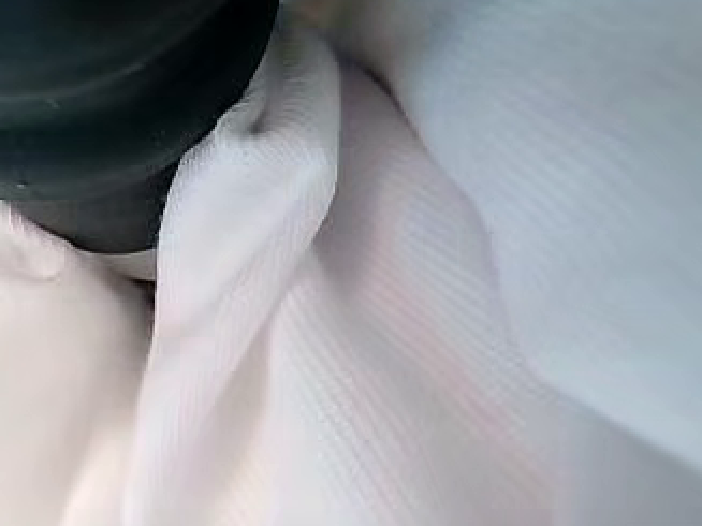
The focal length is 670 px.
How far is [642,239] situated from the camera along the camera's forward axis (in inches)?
2.54

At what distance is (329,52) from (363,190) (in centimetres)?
1.5

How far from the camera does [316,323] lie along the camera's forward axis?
0.067 m

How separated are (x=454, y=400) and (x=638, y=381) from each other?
17 mm

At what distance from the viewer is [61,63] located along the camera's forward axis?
2.27 inches

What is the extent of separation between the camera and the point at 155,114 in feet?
0.200

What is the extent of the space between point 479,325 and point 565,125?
0.021 metres

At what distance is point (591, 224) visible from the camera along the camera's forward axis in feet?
0.217

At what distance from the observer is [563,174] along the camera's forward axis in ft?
0.218

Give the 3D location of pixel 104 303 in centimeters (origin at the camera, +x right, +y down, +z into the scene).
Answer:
(-2.9, 0.5, 8.0)

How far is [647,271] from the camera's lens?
0.064m

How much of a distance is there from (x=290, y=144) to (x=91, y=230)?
2.6 centimetres

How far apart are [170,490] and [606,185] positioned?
0.172 feet

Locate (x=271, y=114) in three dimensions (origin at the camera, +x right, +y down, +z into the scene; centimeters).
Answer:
(-0.8, -1.4, 6.5)

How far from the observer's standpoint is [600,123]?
0.064 m

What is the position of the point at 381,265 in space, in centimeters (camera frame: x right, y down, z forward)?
(0.3, 0.0, 6.9)

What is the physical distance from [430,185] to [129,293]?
3.9cm

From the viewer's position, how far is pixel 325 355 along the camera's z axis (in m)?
0.067
